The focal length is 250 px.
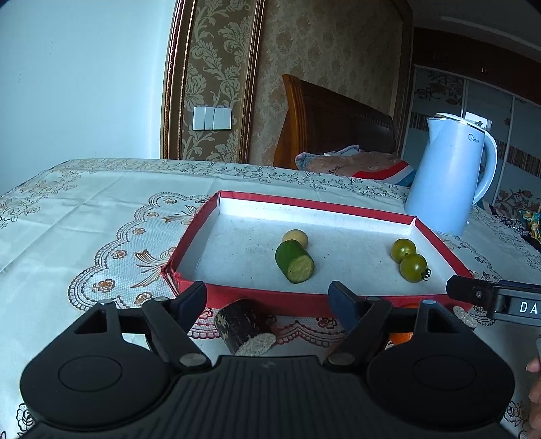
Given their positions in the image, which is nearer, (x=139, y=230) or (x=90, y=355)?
(x=90, y=355)

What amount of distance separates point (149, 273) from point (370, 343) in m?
0.218

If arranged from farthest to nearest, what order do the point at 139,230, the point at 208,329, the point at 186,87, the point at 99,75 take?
the point at 186,87
the point at 99,75
the point at 139,230
the point at 208,329

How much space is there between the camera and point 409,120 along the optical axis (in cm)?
304.6

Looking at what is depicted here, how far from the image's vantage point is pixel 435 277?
0.272 m

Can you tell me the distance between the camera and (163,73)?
0.695m

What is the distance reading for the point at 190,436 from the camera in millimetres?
34

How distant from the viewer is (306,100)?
3.969ft

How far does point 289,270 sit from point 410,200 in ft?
1.262

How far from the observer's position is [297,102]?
115.4 cm

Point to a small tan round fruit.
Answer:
(295, 237)

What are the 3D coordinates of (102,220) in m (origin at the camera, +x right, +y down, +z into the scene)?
(-0.229, -0.005, 0.300)

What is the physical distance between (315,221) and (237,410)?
33.1cm

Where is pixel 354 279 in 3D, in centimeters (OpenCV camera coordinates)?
(9.4, 5.9, 25.8)

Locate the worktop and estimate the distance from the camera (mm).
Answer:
[84, 216], 302 mm

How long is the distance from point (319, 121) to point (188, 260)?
129.1 cm

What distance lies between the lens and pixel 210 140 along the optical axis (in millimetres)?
951

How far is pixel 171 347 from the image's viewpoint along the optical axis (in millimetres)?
64

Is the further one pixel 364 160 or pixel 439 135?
pixel 364 160
